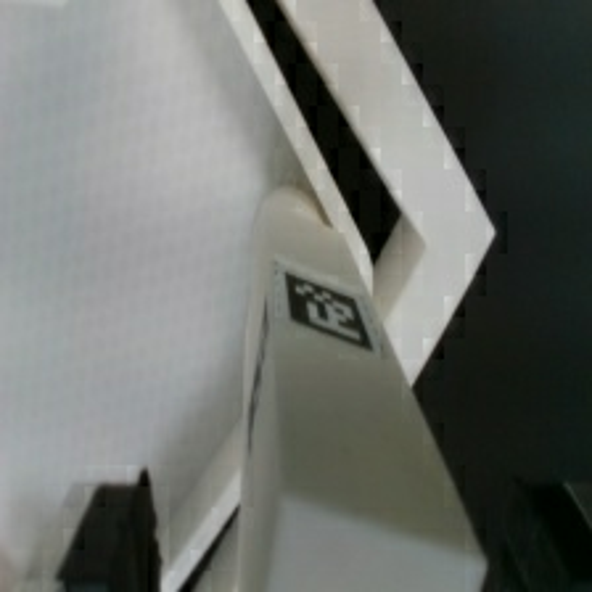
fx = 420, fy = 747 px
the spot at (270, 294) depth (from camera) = 9.9 centimetres.
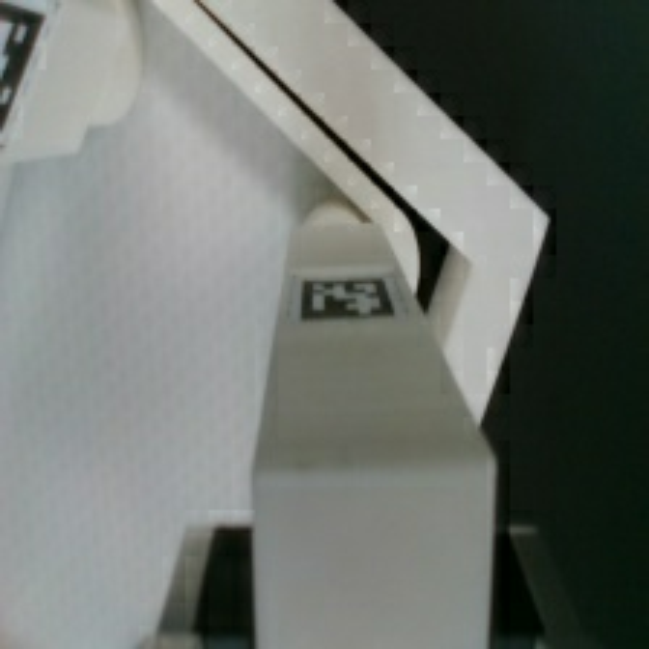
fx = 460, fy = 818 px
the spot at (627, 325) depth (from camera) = 19.8 centimetres.
